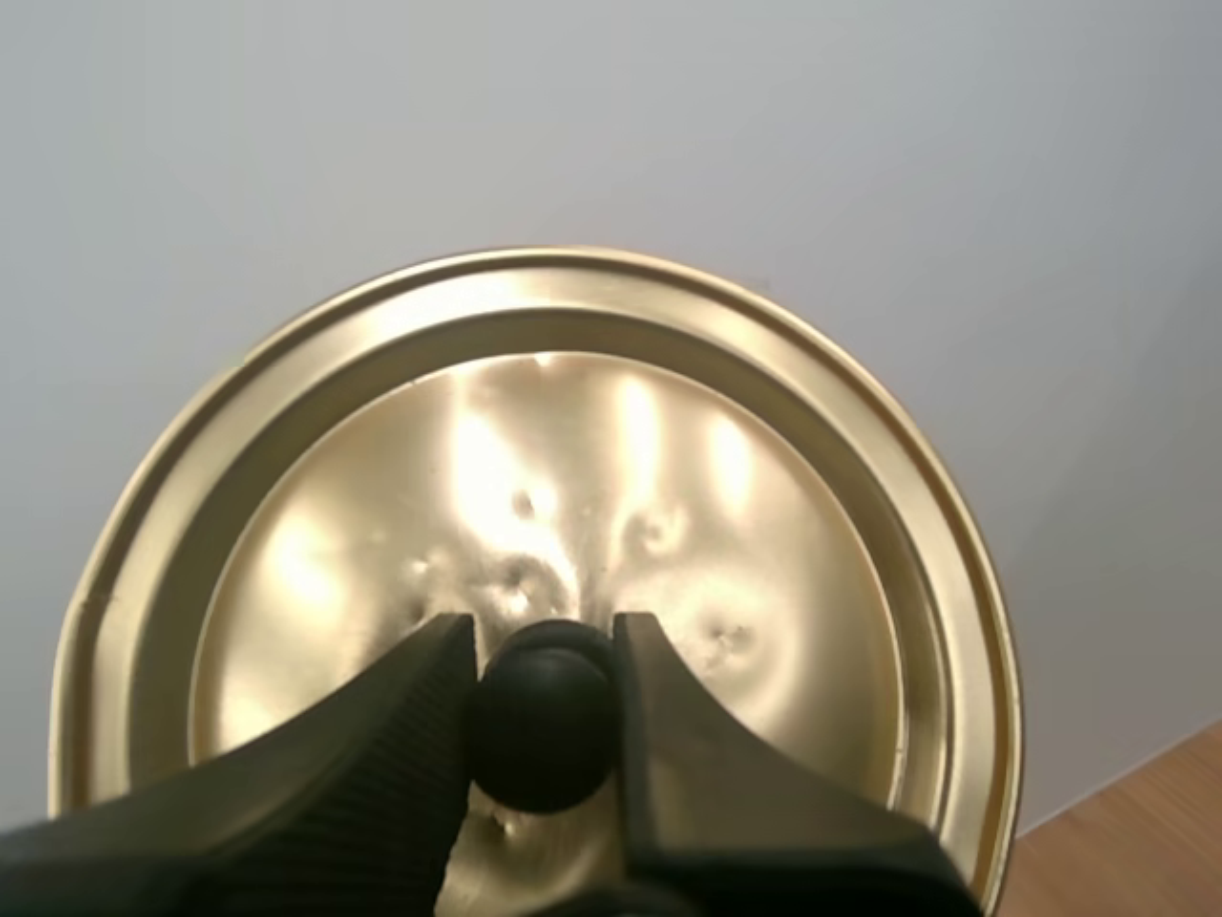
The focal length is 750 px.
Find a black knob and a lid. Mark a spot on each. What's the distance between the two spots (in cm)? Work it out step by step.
Black knob: at (545, 711), depth ≈ 11.2 cm
Lid: at (587, 434), depth ≈ 14.8 cm
Difference in the image plane ≈ 4.3 cm
Depth difference = 14.8 − 11.2 = 3.6 cm
Total distance = √(difference in the image plane² + depth difference²) = √(4.3² + 3.6²) = 5.6 cm
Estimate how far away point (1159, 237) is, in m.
0.411
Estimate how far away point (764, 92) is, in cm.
33.6
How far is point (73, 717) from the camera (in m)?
0.126
